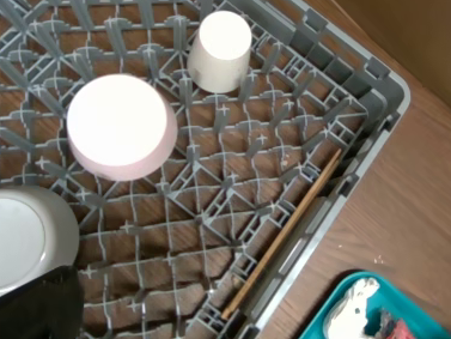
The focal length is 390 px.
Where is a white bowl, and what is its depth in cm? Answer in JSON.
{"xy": [4, 242], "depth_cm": 35.0}
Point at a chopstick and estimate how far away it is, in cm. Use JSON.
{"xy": [285, 232], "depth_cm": 48.0}
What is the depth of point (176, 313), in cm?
44.4
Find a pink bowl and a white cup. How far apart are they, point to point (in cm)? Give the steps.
Pink bowl: at (121, 125), depth ≈ 39.9 cm
White cup: at (219, 50), depth ≈ 41.7 cm
Offset across the image ≈ 12.7 cm
Depth offset = 41.7 − 39.9 = 1.8 cm
Distance = √(offset across the image² + depth offset²) = √(12.7² + 1.8²) = 12.8 cm
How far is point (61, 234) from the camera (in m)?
0.37
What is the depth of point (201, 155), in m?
0.49
